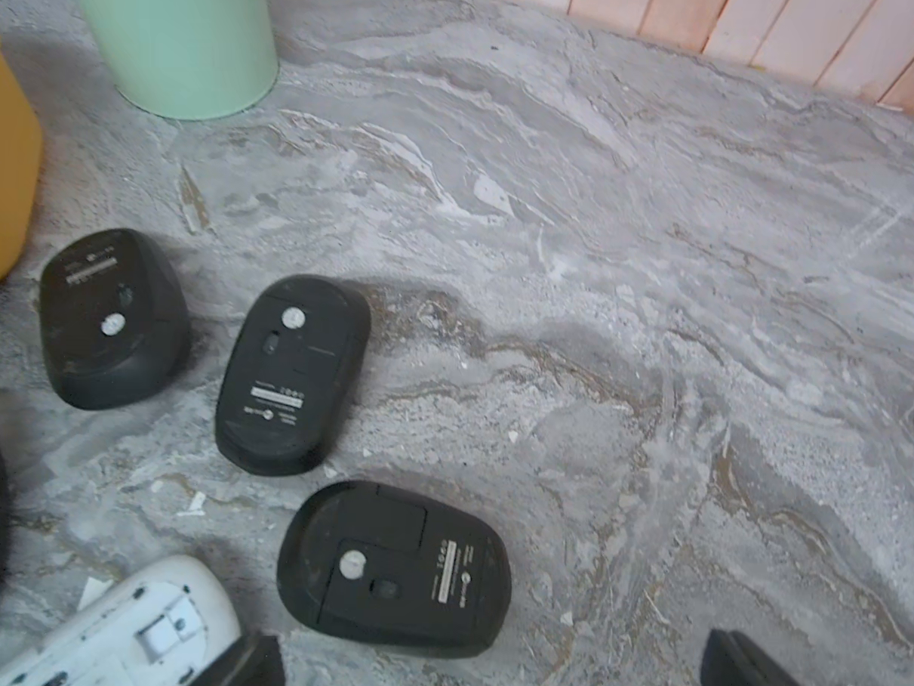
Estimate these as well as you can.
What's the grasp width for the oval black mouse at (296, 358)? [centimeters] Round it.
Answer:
6 cm.
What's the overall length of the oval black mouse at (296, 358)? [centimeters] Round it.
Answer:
9 cm.
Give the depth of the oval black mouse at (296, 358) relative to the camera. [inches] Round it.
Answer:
10 in.
